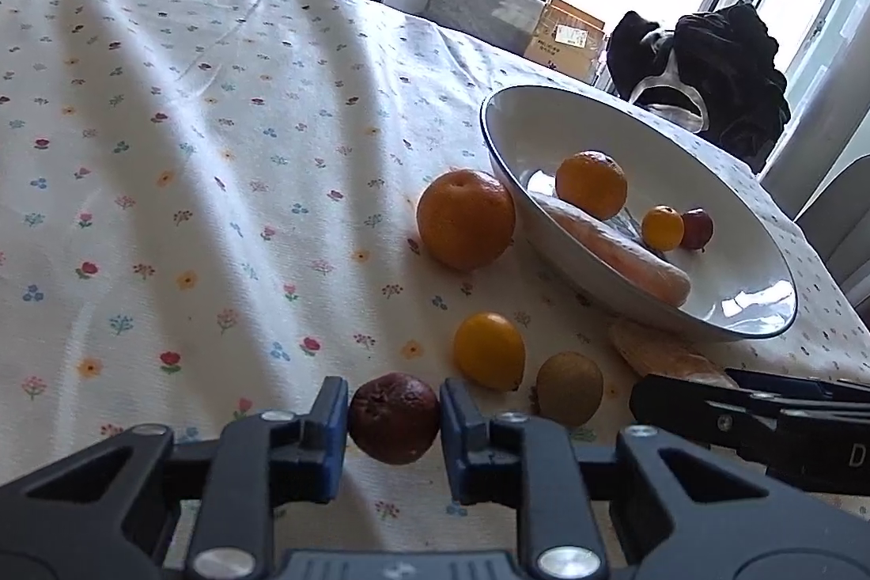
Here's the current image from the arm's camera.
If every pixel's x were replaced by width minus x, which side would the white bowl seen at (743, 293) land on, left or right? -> left
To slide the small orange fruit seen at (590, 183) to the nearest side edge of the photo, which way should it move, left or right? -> right
